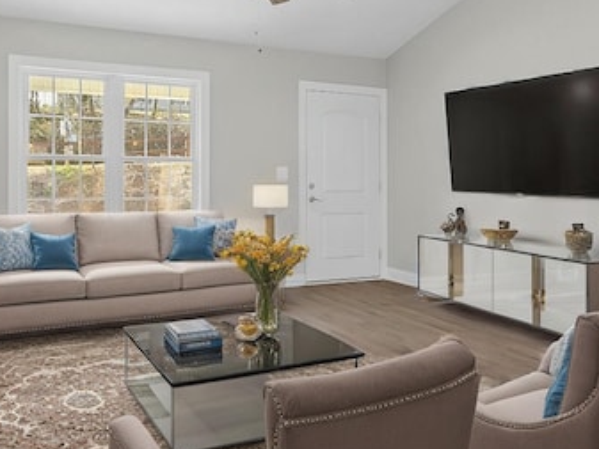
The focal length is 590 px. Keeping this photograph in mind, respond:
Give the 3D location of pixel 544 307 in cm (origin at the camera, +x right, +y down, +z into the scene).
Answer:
(179, 61, 440)

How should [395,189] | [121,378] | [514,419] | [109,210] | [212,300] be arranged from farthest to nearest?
[395,189], [109,210], [212,300], [121,378], [514,419]

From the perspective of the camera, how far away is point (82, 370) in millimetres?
3579

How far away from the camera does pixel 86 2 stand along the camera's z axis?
4961 millimetres

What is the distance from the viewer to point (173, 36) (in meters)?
5.73

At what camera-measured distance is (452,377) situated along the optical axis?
41.5 inches

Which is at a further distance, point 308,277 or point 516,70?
point 308,277

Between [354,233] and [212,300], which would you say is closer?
[212,300]

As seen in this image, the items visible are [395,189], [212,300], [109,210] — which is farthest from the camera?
[395,189]

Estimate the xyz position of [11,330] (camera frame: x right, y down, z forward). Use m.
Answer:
(-1.99, 0.73, 4.07)

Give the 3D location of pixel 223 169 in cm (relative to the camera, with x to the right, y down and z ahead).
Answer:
(-79, -57, 601)

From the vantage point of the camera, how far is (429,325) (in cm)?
479

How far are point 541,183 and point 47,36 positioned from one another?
4492mm

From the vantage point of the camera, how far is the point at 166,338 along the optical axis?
2.86m

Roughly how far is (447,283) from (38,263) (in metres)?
3.46

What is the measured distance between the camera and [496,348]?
4.16 metres

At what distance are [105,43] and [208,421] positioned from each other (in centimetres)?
403

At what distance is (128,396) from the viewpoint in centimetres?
316

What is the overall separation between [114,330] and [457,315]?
112 inches

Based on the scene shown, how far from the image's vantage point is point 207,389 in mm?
3043

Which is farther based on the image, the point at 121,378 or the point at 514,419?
the point at 121,378

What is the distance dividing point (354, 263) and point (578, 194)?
8.92 ft

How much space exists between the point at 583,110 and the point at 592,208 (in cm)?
74
